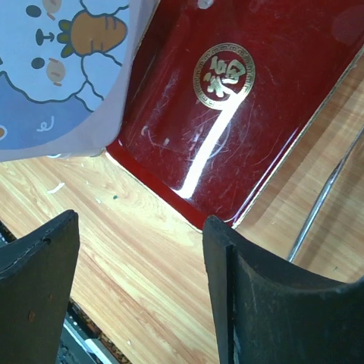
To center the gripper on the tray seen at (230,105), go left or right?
Right, as far as I can tell.
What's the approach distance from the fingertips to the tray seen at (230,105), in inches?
I'd say 5.7 inches.
